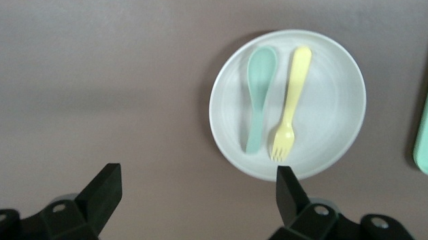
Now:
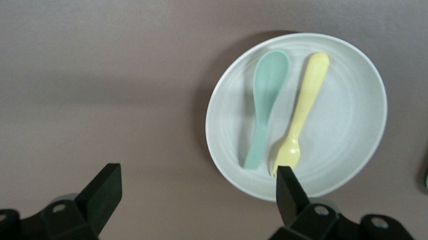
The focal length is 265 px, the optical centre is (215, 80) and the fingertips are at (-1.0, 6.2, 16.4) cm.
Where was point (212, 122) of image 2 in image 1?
[215, 114]
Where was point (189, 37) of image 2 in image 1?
[190, 41]
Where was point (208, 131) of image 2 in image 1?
[212, 121]
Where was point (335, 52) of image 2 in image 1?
[315, 45]
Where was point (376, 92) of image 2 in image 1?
[355, 78]
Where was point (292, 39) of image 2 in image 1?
[278, 36]
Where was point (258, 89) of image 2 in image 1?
[252, 82]
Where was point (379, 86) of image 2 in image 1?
[356, 73]
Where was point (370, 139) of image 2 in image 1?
[355, 120]
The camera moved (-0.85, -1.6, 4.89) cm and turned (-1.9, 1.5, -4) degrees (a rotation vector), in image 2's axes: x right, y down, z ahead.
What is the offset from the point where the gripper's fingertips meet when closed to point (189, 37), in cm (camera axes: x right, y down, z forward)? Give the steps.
Match in image 1: (190, 41)
Lens distortion: small
Without the rotation = (190, 41) rotated by (1.9, -1.5, 4) degrees = (186, 30)
Parallax in y = 30 - 37 = -7 px, too small to triangulate
Depth by eye ≈ 27.7 cm
Right of the camera = (x - centre x) * depth / focal length = (189 - 215) * 27.7 / 265 = -2.7 cm
Down from the camera = (y - centre y) * depth / focal length = (37 - 80) * 27.7 / 265 = -4.5 cm
From the fingertips = (right, down, depth) - fingertips = (-2.7, -4.5, 27.7) - (-1.0, 6.2, 16.4) = (-1.7, -10.7, 11.3) cm
Between the fingers? no
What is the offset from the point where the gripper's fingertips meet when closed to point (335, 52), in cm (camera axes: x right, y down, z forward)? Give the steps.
Match in image 1: (315, 45)
Lens distortion: small
Without the rotation = (315, 45) rotated by (1.9, -1.5, 4) degrees = (310, 43)
Parallax in x = 310 - 335 = -25 px
Pixels from centre = 310 - 215 = 95 px
Depth = (focal length * move right - pixels from centre * move ahead) / parallax = (265 * (-0.85) - 95 * 4.89) / (-25) = (-225.25 - 464.55) / (-25) = -689.8 / (-25) = 27.6 cm
Right of the camera = (x - centre x) * depth / focal length = (335 - 215) * 27.6 / 265 = 12.5 cm
Down from the camera = (y - centre y) * depth / focal length = (52 - 80) * 27.6 / 265 = -2.9 cm
From the fingertips = (right, down, depth) - fingertips = (12.5, -2.9, 27.6) - (-1.0, 6.2, 16.4) = (13.5, -9.1, 11.2) cm
Between the fingers? no
